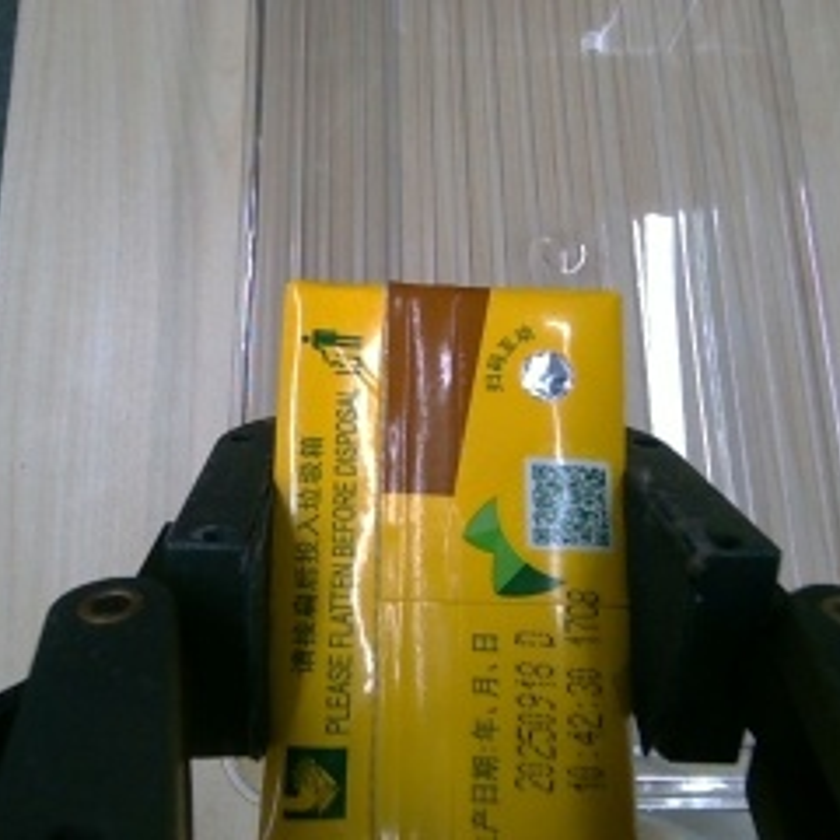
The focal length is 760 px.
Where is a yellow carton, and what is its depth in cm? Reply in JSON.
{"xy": [449, 586], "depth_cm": 6.8}
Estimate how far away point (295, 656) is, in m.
0.07
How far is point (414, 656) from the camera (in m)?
0.07
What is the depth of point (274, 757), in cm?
6.9
